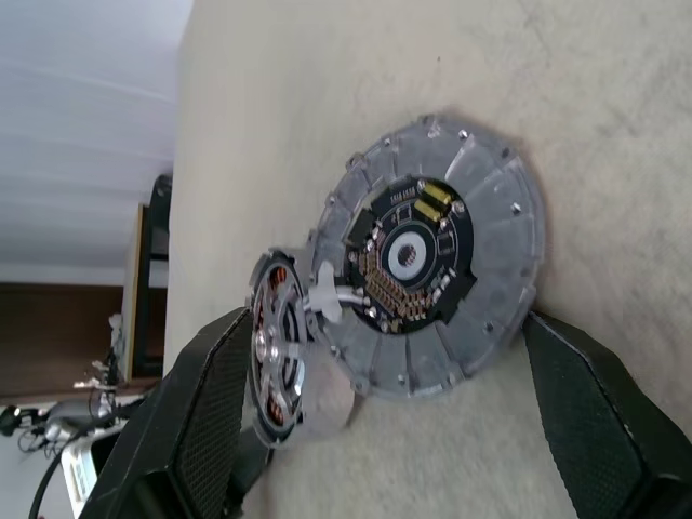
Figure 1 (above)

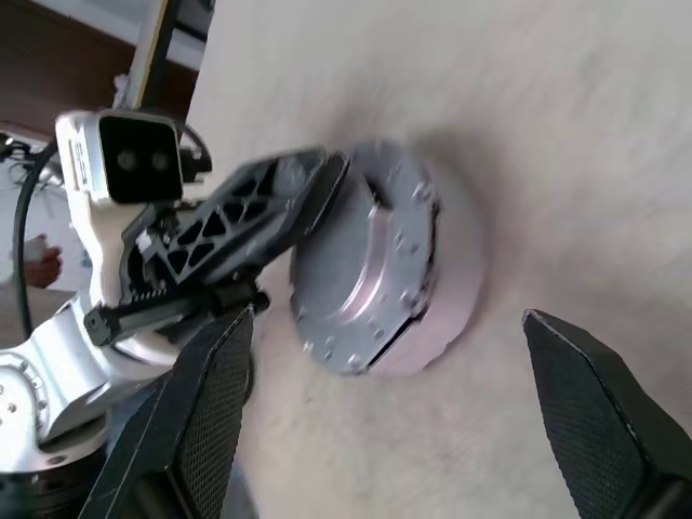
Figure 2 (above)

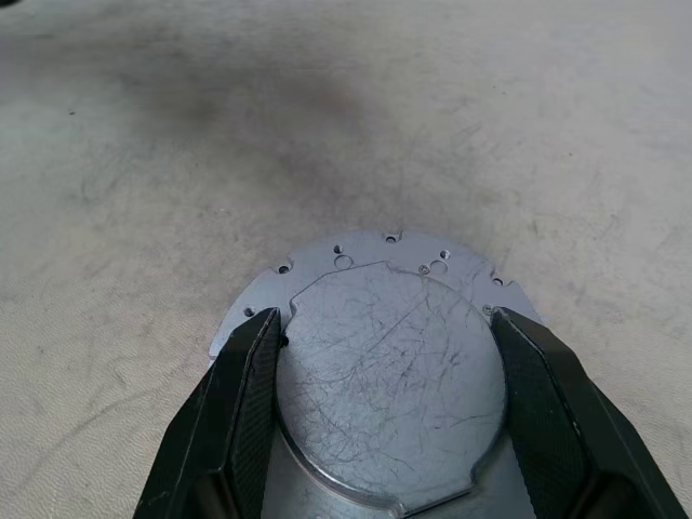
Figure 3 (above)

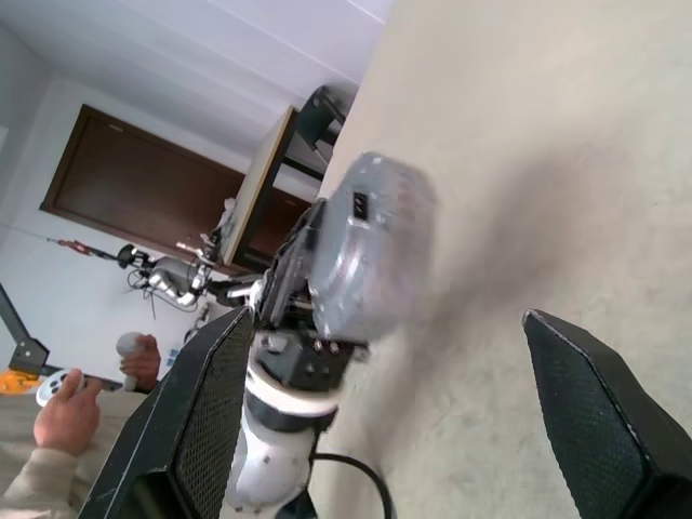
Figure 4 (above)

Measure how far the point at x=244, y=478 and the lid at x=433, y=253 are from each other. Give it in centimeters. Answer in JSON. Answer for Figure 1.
{"answer_cm": 20.4}
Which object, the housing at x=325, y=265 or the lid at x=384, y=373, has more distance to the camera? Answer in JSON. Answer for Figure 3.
{"answer": "housing"}
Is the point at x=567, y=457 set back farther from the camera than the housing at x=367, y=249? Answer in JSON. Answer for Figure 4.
{"answer": false}
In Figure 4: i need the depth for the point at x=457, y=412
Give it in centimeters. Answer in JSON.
{"answer_cm": 22.5}
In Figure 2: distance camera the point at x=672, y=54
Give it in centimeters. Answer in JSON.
{"answer_cm": 10.9}
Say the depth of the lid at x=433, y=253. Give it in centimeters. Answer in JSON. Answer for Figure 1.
{"answer_cm": 13.5}
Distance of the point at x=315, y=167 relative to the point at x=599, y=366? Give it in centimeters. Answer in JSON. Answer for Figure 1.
{"answer_cm": 20.1}
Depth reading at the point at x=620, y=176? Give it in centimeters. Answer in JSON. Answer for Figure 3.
{"answer_cm": 17.2}
